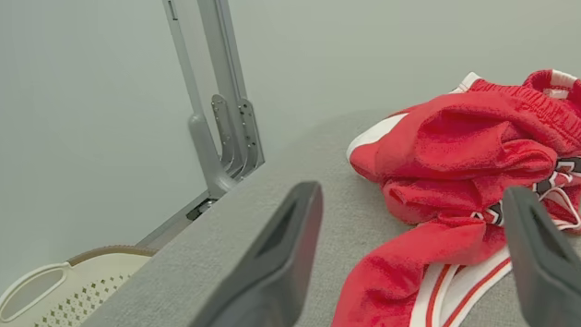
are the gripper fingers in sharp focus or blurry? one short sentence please the gripper fingers look blurry.
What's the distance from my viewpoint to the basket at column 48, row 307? 70.1 cm
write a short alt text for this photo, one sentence a crumpled red garment with white stripes lies on a grey surface in front of two dark gripper fingers.
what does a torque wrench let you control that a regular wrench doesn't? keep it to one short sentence it lets you tighten a bolt to a specific torque.
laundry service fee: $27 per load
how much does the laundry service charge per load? $27 per load
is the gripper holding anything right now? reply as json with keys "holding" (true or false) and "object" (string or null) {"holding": false, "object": null}
